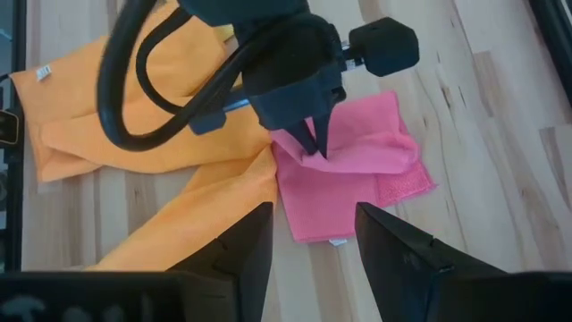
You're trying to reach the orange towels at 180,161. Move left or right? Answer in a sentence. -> Horizontally, the orange towels at 180,161 is offset from the gripper to the left.
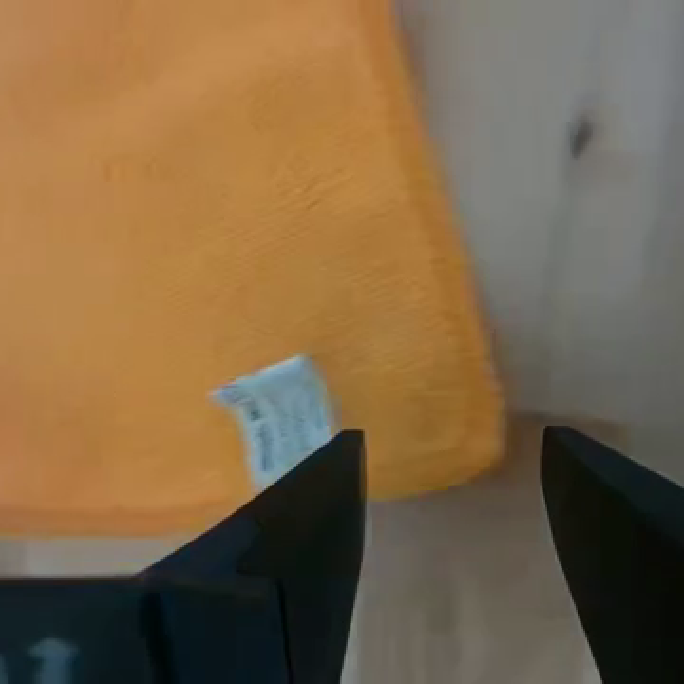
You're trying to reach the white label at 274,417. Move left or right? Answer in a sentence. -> Horizontally, the white label at 274,417 is offset from the gripper to the left.
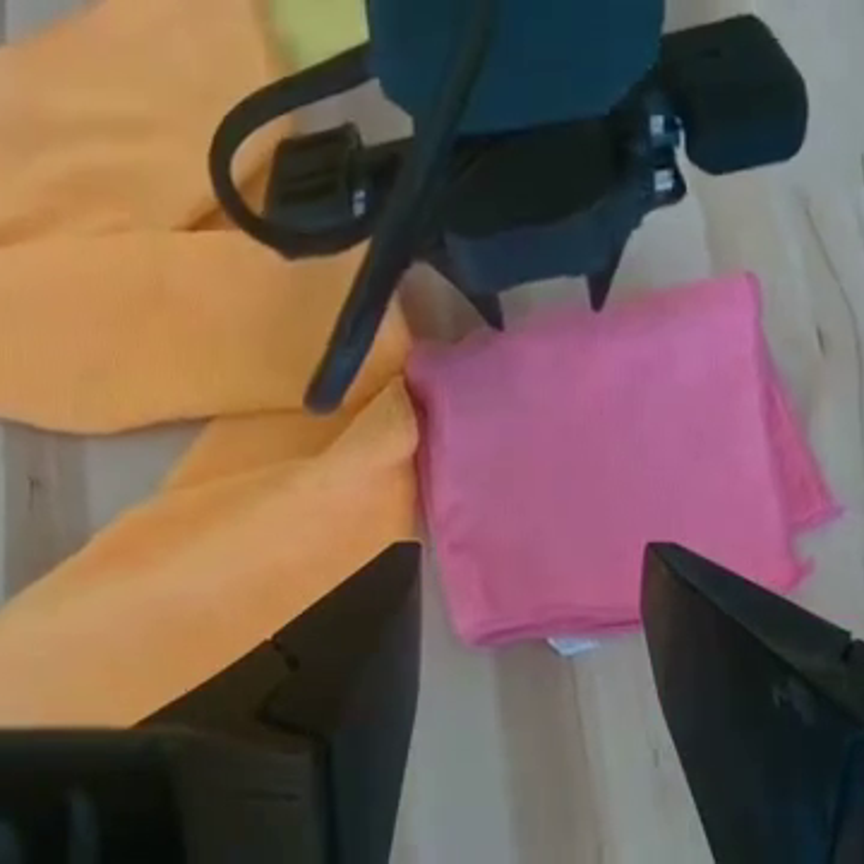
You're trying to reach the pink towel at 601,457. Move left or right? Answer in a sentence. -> Horizontally, the pink towel at 601,457 is offset from the gripper to the right.
